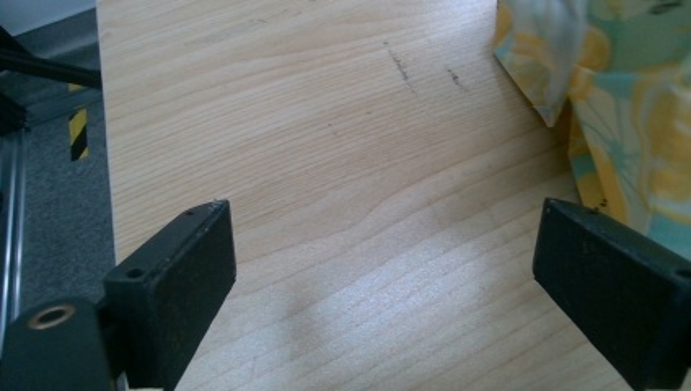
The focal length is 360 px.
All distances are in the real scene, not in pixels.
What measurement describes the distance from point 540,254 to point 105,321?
100 millimetres

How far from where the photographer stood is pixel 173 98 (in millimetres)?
188

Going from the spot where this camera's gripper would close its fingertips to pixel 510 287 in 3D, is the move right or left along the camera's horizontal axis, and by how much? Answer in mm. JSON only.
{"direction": "right", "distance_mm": 49}

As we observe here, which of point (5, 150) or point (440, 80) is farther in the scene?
point (5, 150)

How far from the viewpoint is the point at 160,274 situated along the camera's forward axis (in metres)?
0.064

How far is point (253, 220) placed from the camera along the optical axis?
14.9 centimetres

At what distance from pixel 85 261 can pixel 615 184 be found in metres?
1.056

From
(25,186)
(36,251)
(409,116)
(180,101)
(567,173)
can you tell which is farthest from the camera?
(25,186)

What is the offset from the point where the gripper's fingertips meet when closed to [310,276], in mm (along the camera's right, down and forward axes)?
(-23, 23, 22)

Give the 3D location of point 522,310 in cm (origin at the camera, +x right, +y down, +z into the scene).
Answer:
(6.0, 3.9, 12.0)

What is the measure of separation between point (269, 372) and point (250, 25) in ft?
0.606

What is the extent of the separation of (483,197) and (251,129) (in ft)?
0.361

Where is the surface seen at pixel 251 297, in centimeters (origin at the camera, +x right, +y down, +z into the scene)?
(-3.6, 3.9, 13.5)

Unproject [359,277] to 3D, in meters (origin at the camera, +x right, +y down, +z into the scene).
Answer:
(0.005, 0.031, 0.133)

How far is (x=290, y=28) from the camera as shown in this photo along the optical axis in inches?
7.91

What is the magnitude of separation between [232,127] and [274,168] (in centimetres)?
3.5

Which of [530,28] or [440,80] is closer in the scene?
[530,28]

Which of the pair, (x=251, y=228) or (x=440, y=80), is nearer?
(x=251, y=228)

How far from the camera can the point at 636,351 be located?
0.066 m

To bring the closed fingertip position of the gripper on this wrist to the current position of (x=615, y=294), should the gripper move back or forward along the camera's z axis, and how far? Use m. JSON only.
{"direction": "back", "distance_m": 0.043}

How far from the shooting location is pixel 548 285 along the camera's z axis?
9.1 cm

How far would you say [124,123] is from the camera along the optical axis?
185 millimetres

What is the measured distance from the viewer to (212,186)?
0.160 meters

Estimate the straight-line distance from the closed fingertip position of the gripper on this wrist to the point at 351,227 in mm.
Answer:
30

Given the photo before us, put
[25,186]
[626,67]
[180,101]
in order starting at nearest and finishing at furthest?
[626,67]
[180,101]
[25,186]

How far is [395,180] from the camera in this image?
149 mm

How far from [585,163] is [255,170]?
0.447 feet
